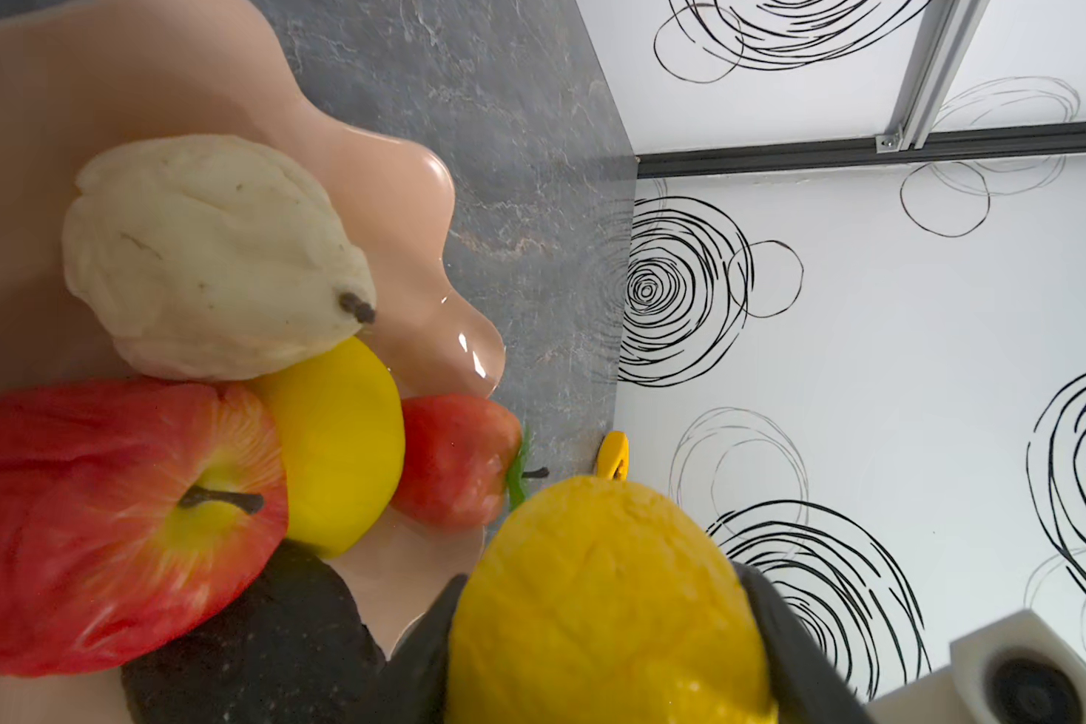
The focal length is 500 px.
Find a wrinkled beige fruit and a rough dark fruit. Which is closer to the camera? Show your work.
Wrinkled beige fruit: pixel (212, 254), depth ≈ 11.7 cm
Rough dark fruit: pixel (251, 654), depth ≈ 14.4 cm
Compare the depths: 11.7 < 14.4
Answer: wrinkled beige fruit
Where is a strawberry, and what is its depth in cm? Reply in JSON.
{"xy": [454, 461], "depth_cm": 21.8}
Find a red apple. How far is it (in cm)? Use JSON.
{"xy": [81, 522], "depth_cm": 10.5}
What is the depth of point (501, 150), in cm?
40.5
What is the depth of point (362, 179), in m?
0.20
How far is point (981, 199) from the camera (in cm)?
73.1
